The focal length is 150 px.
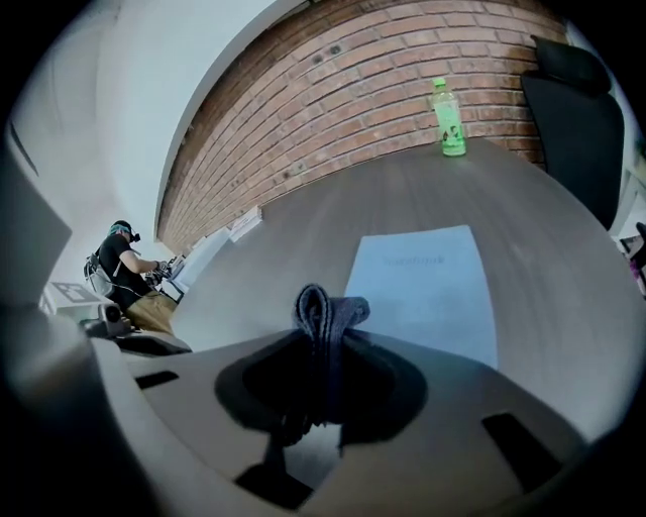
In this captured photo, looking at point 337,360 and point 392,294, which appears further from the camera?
point 392,294

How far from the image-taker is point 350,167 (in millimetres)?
573

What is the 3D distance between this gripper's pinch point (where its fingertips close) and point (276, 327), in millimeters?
122

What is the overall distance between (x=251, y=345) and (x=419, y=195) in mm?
327

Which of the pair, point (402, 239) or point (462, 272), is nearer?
point (462, 272)

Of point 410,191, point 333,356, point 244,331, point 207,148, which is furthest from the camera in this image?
point 207,148

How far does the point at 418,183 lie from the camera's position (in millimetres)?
277

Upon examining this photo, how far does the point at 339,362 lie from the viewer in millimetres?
89

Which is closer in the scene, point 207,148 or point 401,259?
point 401,259

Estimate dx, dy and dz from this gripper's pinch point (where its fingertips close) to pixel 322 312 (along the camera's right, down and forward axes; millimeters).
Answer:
(7, -14, -9)

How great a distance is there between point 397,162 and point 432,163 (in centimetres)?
12.4

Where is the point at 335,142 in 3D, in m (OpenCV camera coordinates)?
(0.051, -0.446, 0.525)

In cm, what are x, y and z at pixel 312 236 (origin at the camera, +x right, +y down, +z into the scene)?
(-2.3, -3.7, 32.2)

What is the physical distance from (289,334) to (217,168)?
108.6 centimetres

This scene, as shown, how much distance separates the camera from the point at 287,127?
51.8 cm

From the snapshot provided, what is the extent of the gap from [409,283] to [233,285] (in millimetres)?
381

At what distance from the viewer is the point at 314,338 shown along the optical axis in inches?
3.41

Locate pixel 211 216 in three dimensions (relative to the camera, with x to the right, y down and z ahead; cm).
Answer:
(-97.6, -32.7, 112.6)

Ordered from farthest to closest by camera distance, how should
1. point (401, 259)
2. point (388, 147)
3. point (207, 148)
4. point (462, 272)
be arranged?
point (207, 148)
point (388, 147)
point (401, 259)
point (462, 272)

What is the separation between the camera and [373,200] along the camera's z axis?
0.309 meters

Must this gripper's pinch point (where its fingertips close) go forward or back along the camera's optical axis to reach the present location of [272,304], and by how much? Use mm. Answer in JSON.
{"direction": "forward", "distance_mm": 130}

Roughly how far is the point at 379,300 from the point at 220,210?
51.16 inches

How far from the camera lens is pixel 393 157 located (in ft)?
1.496

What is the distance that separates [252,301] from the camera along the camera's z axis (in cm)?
26.6

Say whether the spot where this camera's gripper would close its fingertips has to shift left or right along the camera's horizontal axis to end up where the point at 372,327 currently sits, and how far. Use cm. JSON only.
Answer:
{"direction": "right", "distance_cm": 5.6}

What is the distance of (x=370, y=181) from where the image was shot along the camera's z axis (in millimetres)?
388

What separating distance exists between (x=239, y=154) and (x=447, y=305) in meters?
0.971
